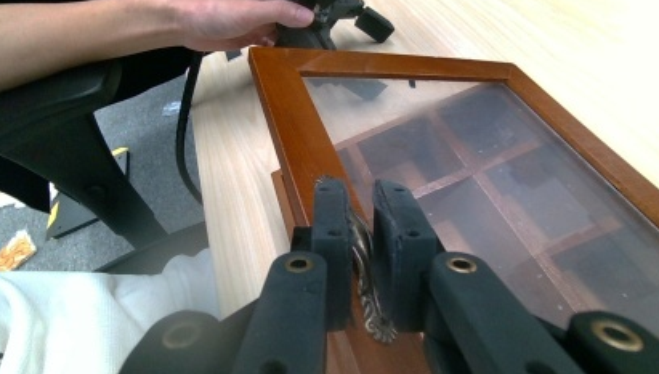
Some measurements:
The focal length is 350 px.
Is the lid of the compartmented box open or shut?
The lid looks shut.

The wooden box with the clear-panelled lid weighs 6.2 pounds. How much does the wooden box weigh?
The wooden box weighs 6.2 pounds.

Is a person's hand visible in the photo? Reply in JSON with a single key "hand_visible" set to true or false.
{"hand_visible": true}

Looking at this photo, what's the depth of the small ornate metal handle at (367,273)? In centimetres, please. Answer in a sentence.
The depth at the small ornate metal handle at (367,273) is 10.5 cm.

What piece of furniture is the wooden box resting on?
a light wood table

